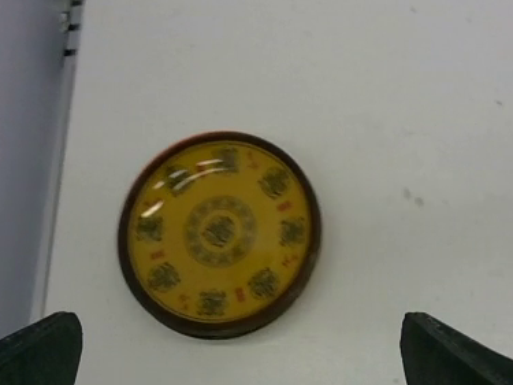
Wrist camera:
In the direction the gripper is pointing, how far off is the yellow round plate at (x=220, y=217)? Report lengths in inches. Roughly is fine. 8 inches
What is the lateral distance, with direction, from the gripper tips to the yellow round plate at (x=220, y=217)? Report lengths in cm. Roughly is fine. left 2 centimeters
